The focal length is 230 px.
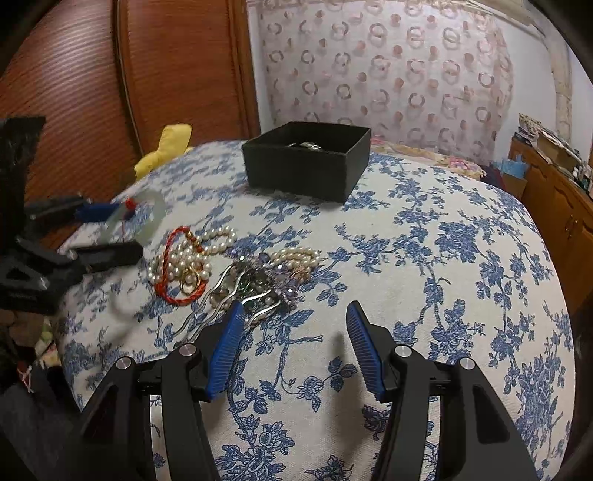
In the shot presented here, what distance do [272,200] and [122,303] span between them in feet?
0.627

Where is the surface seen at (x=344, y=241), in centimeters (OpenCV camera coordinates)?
(4.2, -0.7, 19.4)

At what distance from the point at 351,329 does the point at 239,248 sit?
0.408ft

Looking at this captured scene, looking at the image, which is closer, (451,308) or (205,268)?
(451,308)

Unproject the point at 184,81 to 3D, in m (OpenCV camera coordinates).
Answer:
(-0.512, -0.777, 0.747)

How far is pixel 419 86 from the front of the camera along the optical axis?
51.91 inches

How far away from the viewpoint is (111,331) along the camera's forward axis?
13.6 cm

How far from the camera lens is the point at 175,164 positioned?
403mm

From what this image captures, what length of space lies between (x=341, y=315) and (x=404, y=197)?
174 millimetres

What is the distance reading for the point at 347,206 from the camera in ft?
0.763

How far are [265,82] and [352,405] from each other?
2.494 meters

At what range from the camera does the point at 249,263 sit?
0.546 feet

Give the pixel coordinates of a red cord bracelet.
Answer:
(178,296)

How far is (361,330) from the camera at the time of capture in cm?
9.3

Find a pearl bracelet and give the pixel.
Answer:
(297,257)

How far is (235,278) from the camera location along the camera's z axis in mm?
168

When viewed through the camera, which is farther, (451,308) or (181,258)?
(181,258)

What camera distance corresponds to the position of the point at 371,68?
139.4 centimetres

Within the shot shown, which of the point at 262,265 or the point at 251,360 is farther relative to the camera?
the point at 262,265
